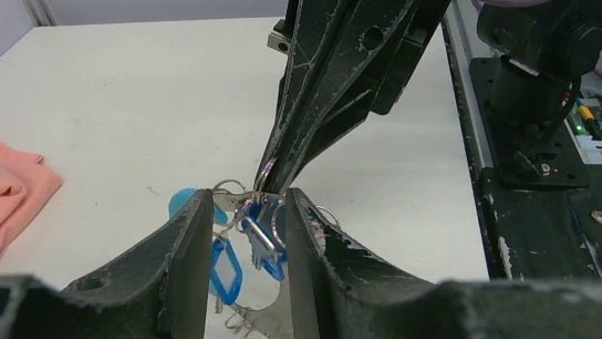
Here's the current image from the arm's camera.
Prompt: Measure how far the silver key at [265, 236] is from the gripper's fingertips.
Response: roughly 44 millimeters

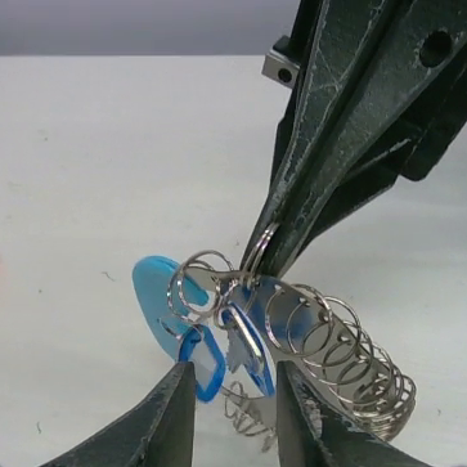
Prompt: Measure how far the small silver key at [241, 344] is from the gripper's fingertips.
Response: roughly 18 millimeters

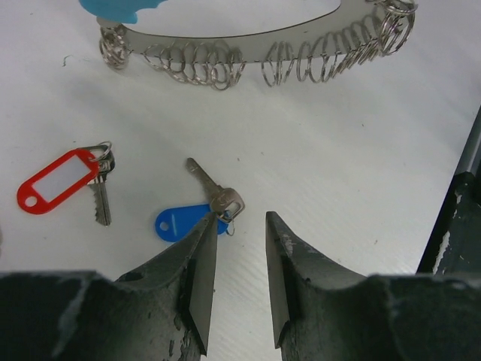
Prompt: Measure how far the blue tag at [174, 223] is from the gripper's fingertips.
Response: roughly 58 millimeters

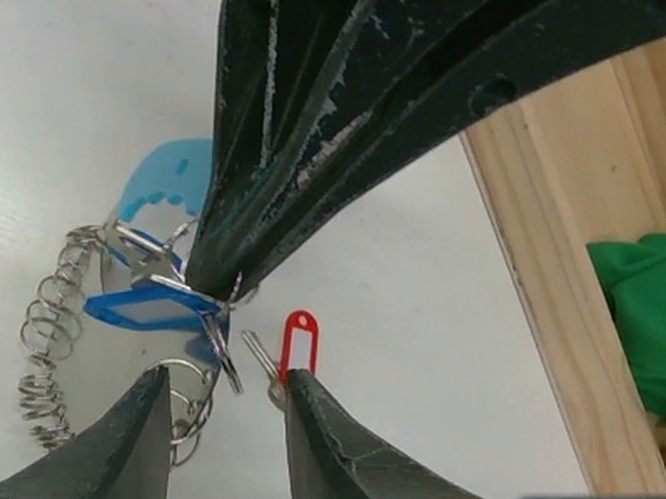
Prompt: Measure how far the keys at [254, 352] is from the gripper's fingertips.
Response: roughly 213 millimeters

